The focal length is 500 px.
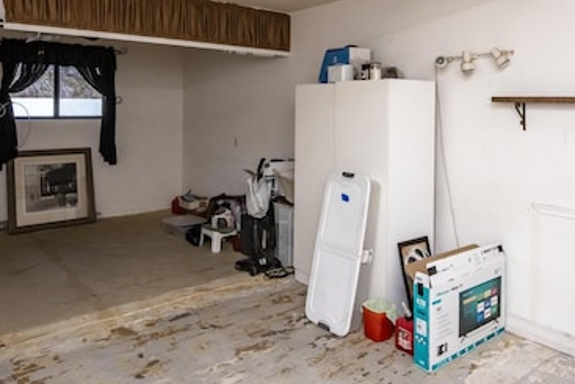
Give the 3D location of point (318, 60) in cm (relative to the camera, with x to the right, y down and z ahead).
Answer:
(32, -134, 492)

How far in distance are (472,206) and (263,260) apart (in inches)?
82.8

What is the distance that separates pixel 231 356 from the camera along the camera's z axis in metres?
3.32

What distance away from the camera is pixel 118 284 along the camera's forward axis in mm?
4670

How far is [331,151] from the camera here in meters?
4.04

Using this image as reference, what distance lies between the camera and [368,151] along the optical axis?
12.0 feet

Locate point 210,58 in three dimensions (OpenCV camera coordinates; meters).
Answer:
(-1.05, -1.86, 6.90)

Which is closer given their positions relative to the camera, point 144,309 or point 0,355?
point 0,355

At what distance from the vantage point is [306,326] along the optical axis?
146 inches

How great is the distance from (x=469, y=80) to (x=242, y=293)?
2530 millimetres

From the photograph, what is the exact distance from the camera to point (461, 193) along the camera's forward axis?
3.69 meters

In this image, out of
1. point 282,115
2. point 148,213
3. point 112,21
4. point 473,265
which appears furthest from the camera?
point 148,213

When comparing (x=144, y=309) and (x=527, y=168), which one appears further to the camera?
(x=144, y=309)

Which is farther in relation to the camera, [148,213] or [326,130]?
[148,213]

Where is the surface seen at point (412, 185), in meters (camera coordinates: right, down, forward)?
(0.94, -0.05, 3.65)

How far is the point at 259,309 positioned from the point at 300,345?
0.67 m

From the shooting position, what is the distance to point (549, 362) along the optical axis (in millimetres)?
3059

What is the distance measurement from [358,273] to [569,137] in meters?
1.68

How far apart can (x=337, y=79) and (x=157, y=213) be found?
4.37 m

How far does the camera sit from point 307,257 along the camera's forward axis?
450cm

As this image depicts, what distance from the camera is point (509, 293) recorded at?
11.3ft

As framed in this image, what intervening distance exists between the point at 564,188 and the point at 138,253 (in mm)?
4269

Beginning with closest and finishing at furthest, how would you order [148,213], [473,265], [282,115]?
[473,265], [282,115], [148,213]
